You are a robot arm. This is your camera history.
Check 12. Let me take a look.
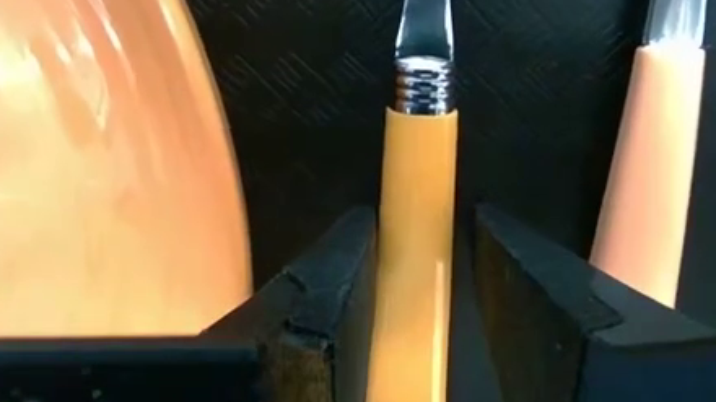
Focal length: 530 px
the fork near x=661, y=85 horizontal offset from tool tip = 0.040 metres right.
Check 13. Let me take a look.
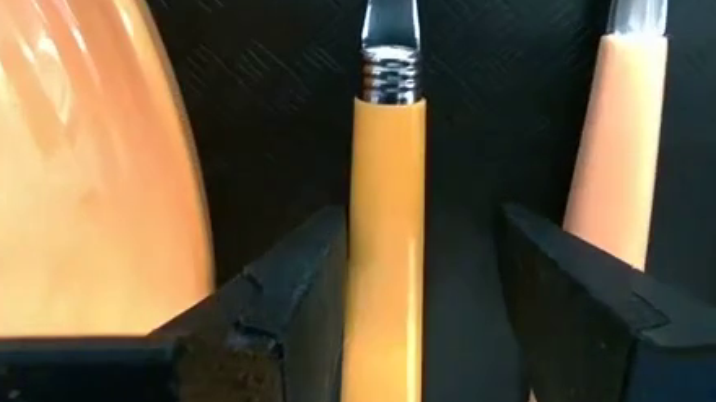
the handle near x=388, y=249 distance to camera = 0.105 metres.
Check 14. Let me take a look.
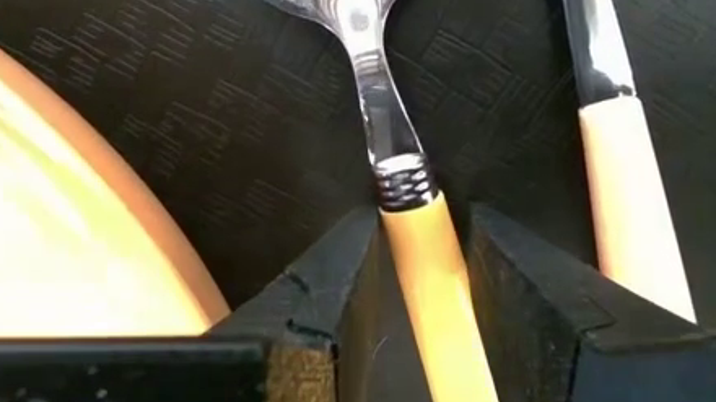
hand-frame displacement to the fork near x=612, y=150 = 0.031 metres right, 0.020 metres up and 0.009 metres back.
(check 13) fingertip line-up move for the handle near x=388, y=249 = 0.009 metres left and 0.003 metres down.
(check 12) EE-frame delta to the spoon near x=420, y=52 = 0.002 metres left, 0.035 metres up and 0.004 metres forward.
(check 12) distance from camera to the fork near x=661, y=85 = 0.093 metres.
